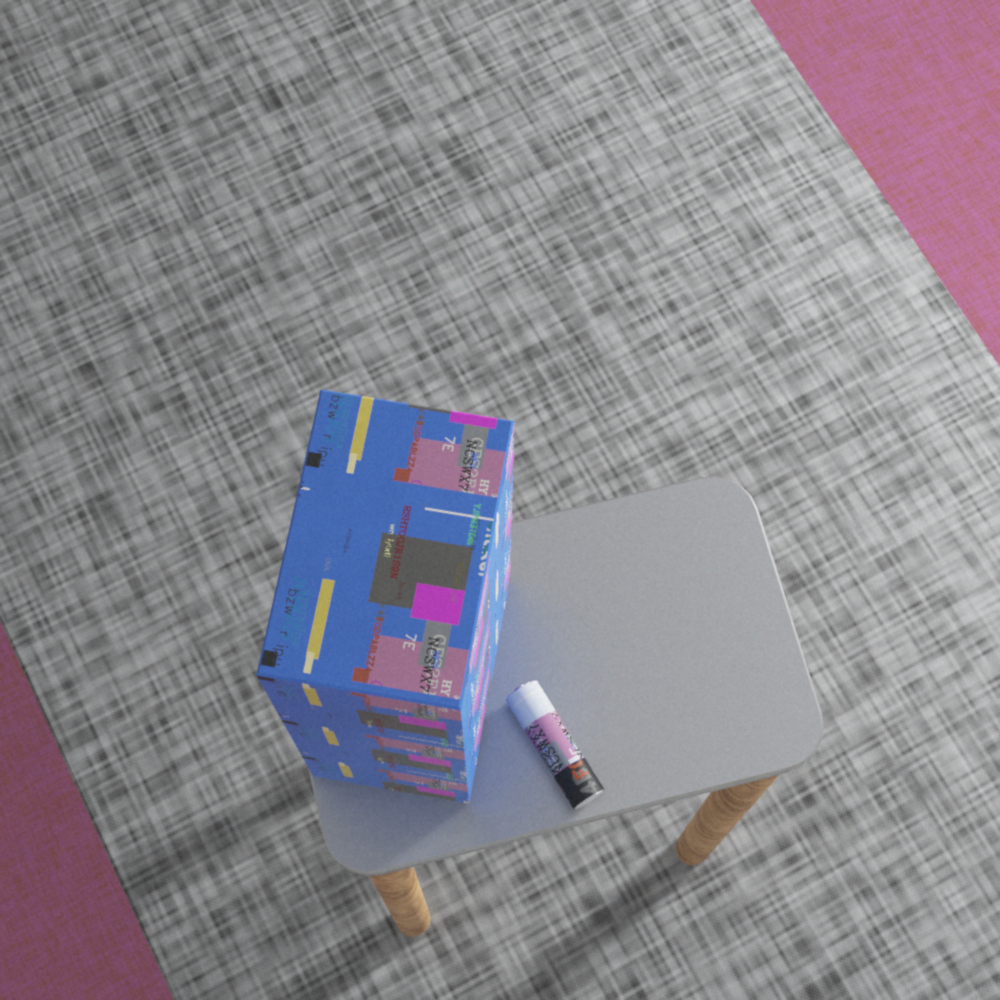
Which is closer to where the photo was taken from, the spot at x=224, y=934 or the battery located at x=554, y=744?
a) the spot at x=224, y=934
b) the battery located at x=554, y=744

b

For the log: distance between the box located at x=392, y=594 and the battery located at x=554, y=744?
a) 52.5 centimeters
b) 29.6 centimeters
c) 16.7 centimeters

c

Depth estimate for the box located at x=392, y=594, please.
a) 25.7 centimeters
b) 6.2 centimeters
c) 52.3 centimeters
d) 12.6 centimeters

c

Does the spot at x=384, y=778 lie beyond 26 centimeters of the camera?
a) No
b) Yes

b

For this photo, is the spot at x=736, y=222 or the spot at x=410, y=935 closer to the camera?
a) the spot at x=736, y=222
b) the spot at x=410, y=935

b

How far does the camera sit from the spot at x=453, y=931?
a) 204.6 centimeters
b) 96.2 centimeters
c) 435.0 centimeters

b

